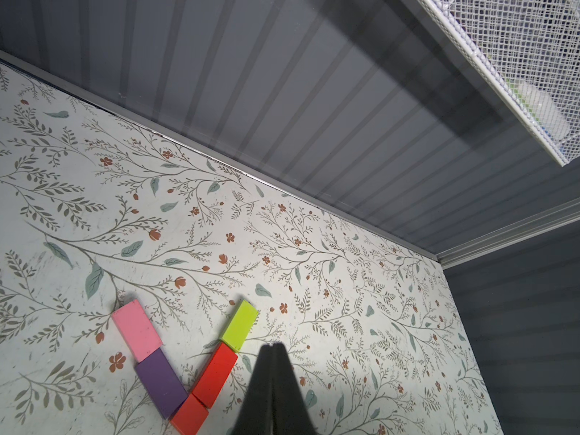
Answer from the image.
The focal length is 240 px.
the small red square at pixel (190, 418) depth value	25.4 centimetres
the lime block at pixel (240, 328) depth value	33.2 centimetres
point (319, 64) depth value	38.6 centimetres
point (48, 406) depth value	20.6 centimetres
point (63, 80) depth value	37.0 centimetres
point (254, 347) depth value	34.6 centimetres
depth to point (29, 320)	22.3 centimetres
